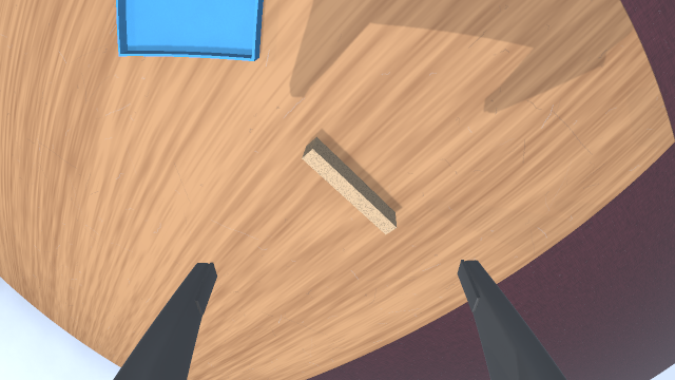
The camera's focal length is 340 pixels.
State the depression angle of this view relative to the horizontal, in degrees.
56°.

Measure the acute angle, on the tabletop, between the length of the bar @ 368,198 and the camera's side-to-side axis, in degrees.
46°.

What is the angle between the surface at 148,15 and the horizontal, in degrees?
0°.

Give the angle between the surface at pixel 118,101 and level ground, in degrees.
0°.

